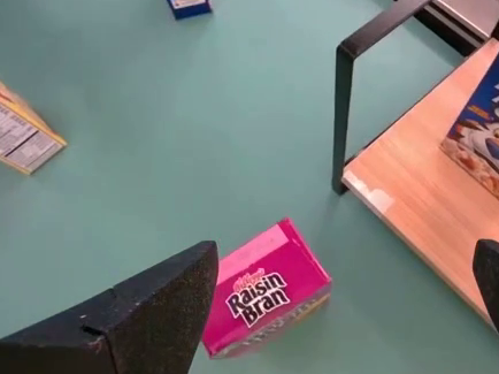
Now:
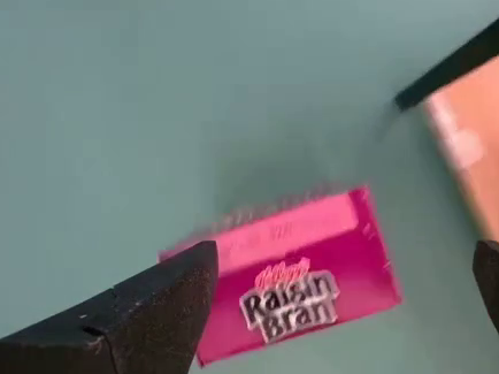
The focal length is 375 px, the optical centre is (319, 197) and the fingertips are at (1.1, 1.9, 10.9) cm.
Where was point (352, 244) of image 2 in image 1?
[288, 252]
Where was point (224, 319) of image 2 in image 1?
[216, 316]
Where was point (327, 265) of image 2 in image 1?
[275, 268]
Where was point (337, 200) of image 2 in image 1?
[274, 229]
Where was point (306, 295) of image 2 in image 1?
[266, 288]
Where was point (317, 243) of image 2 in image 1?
[266, 256]
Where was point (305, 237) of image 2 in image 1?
[258, 255]
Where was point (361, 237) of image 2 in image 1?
[292, 246]
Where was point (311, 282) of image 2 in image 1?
[267, 280]
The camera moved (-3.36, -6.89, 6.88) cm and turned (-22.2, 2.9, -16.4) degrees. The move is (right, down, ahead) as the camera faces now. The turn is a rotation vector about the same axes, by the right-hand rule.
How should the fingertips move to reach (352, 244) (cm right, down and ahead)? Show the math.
In image 1: (288, 252)
Lens distortion: small
Without the rotation = (288, 252) rotated by (22.2, -2.9, 16.4) degrees = (274, 92)
Disparity in y = 92 - 244 = -152 px
Pixels from centre = 92 - 197 = -105 px
Depth = (focal length * move down - pixels from centre * move ahead) / disparity = (375 * (-6.89) - (-105) * 6.88) / (-152) = (-2583.75 - (-722.4)) / (-152) = -1861.35 / (-152) = 12.2 cm
Right of the camera = (x - centre x) * depth / focal length = (352 - 319) * 12.2 / 375 = 1.1 cm
Down from the camera = (y - centre y) * depth / focal length = (244 - 197) * 12.2 / 375 = 1.5 cm
Offset = (right, down, depth) - fingertips = (1.1, 1.5, 12.2) - (1.1, 1.9, 10.9) = (0.0, -0.4, 1.3) cm
Between the fingers? maybe
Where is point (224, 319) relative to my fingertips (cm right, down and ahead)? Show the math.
In image 1: (216, 316)
Lens distortion: small
Without the rotation = (216, 316) rotated by (22.2, -2.9, 16.4) degrees = (190, 134)
Disparity in y = 134 - 319 = -185 px
Pixels from centre = 134 - 197 = -63 px
Depth = (focal length * move down - pixels from centre * move ahead) / disparity = (375 * (-6.89) - (-63) * 6.88) / (-185) = (-2583.75 - (-433.44)) / (-185) = -2150.31 / (-185) = 11.6 cm
Right of the camera = (x - centre x) * depth / focal length = (224 - 319) * 11.6 / 375 = -2.9 cm
Down from the camera = (y - centre y) * depth / focal length = (319 - 197) * 11.6 / 375 = 3.8 cm
Offset = (right, down, depth) - fingertips = (-2.9, 3.8, 11.6) - (1.1, 1.9, 10.9) = (-4.0, 1.9, 0.7) cm
Between the fingers? no
